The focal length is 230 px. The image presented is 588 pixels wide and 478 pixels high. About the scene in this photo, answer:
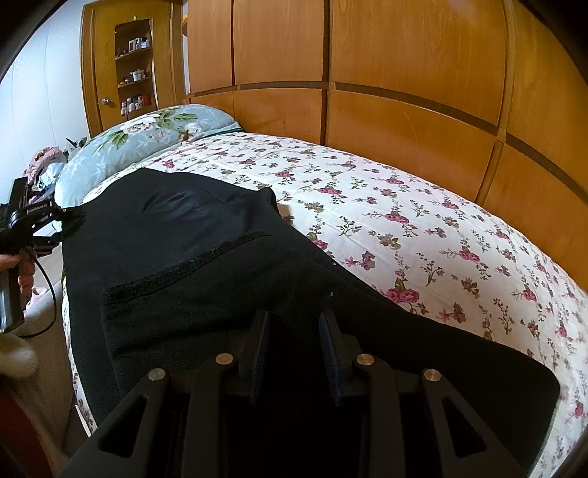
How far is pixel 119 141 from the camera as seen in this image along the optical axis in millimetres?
445

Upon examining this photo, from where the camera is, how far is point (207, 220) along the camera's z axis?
212mm

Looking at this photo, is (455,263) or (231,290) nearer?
(231,290)

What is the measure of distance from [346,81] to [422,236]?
0.38 meters

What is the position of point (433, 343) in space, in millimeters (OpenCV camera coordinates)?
(80, 51, 104)

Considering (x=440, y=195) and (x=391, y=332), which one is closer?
(x=391, y=332)

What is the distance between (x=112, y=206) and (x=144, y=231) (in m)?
0.11

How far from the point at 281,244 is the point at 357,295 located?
60 mm

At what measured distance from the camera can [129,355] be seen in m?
0.09

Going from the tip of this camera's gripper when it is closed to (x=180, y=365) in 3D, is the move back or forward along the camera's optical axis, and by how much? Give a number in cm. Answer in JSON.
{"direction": "back", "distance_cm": 3.3}

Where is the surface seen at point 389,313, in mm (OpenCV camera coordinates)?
(54, 33, 115)

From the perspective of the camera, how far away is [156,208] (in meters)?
0.23

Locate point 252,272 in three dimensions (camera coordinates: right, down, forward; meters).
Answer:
(-0.023, 0.011, 0.128)

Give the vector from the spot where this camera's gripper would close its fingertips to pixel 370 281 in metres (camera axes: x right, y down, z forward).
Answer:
(0.064, -0.013, 0.053)

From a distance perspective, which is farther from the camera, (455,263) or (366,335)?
(455,263)

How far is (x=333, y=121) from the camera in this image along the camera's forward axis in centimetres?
44.5

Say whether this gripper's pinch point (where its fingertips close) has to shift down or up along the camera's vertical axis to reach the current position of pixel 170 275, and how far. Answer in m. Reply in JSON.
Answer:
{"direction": "up", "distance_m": 0.023}

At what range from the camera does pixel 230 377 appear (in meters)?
0.07

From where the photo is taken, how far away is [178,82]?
1.39 m

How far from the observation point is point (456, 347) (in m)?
0.10

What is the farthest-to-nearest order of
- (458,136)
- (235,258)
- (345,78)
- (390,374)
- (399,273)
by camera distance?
(345,78) → (458,136) → (399,273) → (235,258) → (390,374)

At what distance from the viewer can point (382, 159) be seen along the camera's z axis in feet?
1.36

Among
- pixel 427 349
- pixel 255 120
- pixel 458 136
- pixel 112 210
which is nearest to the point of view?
pixel 427 349

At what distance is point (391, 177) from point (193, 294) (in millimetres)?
351

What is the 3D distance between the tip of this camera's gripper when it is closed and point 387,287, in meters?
0.09

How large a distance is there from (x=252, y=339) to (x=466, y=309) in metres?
0.18

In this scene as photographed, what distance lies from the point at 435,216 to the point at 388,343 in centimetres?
23.1
